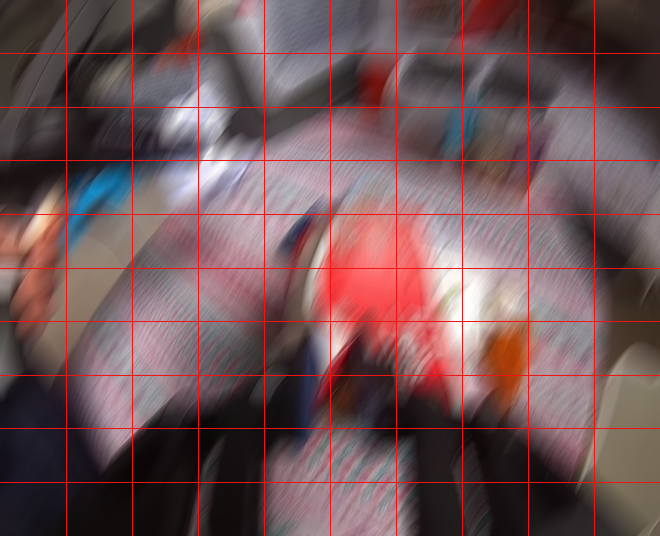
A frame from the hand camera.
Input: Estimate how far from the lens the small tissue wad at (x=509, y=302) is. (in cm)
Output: Its depth is about 22.0 centimetres.
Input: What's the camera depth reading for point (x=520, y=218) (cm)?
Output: Roughly 31.3 centimetres from the viewpoint.
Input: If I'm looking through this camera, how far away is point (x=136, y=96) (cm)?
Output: 90.6 centimetres or so.
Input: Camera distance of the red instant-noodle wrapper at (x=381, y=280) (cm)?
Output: It's roughly 14.9 centimetres from the lens.
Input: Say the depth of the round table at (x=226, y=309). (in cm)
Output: 30.3 centimetres.
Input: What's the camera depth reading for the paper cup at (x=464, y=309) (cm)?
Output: 21.2 centimetres, roughly.
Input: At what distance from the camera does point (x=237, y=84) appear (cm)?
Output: I'd estimate 68.2 centimetres.
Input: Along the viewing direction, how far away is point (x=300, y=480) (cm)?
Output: Approximately 19.6 centimetres.
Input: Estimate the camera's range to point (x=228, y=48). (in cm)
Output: About 58.1 centimetres from the camera.
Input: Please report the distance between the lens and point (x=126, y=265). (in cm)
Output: Point (x=126, y=265) sits about 82.1 centimetres away.
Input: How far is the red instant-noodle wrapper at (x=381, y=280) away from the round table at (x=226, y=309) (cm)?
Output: 21.3 centimetres or so.
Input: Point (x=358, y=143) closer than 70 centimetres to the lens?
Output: yes
